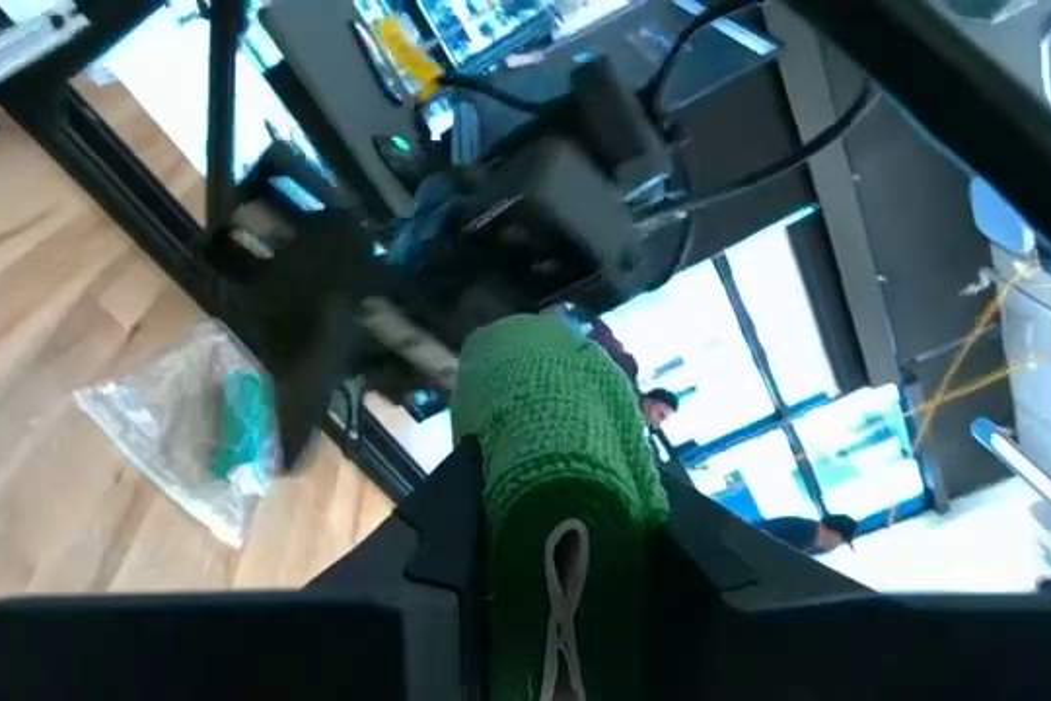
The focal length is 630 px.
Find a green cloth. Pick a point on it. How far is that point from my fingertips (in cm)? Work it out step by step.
Where the fingertips would meet: pixel (549, 460), depth: about 10.9 cm
Green cloth: pixel (543, 402), depth: about 9.1 cm
Forward = object depth - fingertip depth = 9.1 - 10.9 = -1.8 cm
Right of the fingertips: about -0.3 cm
Down from the fingertips: about -1.1 cm
Total distance = sqrt(forward^2 + right^2 + down^2) = sqrt((-1.8)^2 + (-0.3)^2 + (-1.1)^2) = 2.1 cm
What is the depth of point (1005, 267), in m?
3.413
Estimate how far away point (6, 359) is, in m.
0.403
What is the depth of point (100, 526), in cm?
40.6
